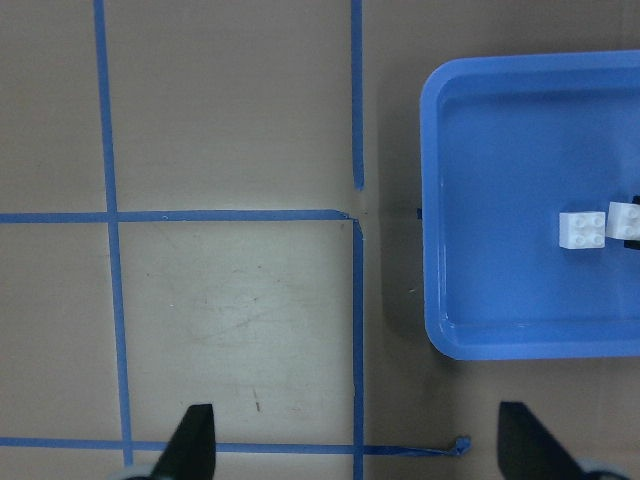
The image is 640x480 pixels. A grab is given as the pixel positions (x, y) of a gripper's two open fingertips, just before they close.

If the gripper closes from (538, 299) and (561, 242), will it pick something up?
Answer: No

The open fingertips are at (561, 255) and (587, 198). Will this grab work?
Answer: Yes

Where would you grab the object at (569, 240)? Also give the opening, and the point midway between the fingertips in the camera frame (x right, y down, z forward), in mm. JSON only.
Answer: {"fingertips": [[566, 268], [589, 187]], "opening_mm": 78, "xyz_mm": [235, -10, 428]}

